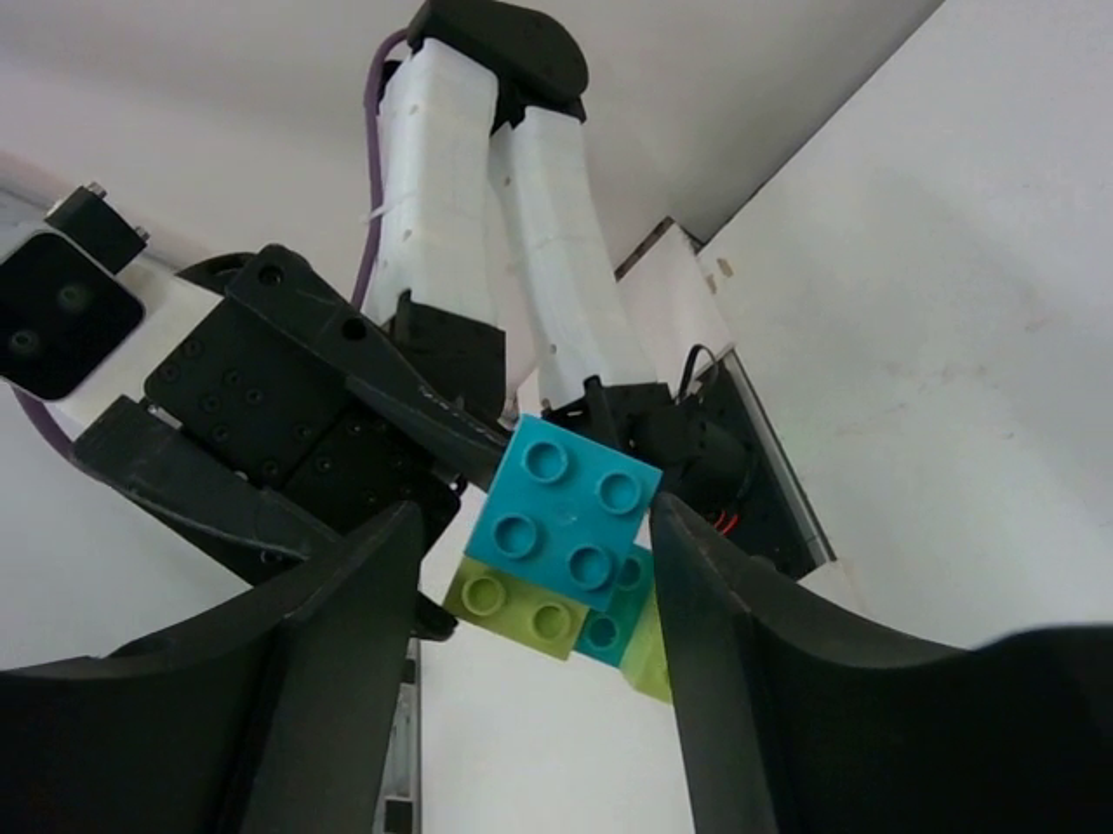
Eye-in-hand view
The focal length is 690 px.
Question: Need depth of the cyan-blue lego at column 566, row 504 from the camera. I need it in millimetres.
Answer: ~139 mm

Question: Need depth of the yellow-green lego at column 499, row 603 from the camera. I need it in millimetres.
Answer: ~146 mm

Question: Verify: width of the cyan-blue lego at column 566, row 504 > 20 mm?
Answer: yep

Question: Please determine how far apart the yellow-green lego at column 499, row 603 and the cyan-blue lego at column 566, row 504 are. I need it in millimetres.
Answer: ~27 mm

